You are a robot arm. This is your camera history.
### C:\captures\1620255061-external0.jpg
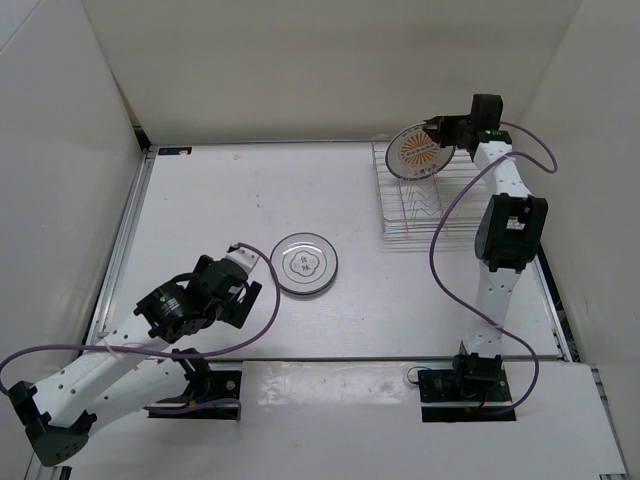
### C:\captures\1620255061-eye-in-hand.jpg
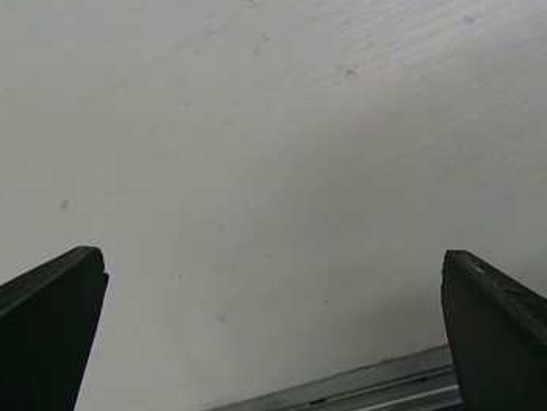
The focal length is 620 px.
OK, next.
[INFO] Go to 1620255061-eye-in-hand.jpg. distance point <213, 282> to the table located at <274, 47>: 12.2 cm.
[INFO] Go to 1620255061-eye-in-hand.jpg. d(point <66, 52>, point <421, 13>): 17.6 cm.
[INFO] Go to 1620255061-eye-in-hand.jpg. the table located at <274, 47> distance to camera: 27.7 cm.
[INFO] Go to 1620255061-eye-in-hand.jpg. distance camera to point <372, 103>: 26.9 cm.
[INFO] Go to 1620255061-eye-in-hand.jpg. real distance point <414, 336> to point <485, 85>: 12.0 cm.
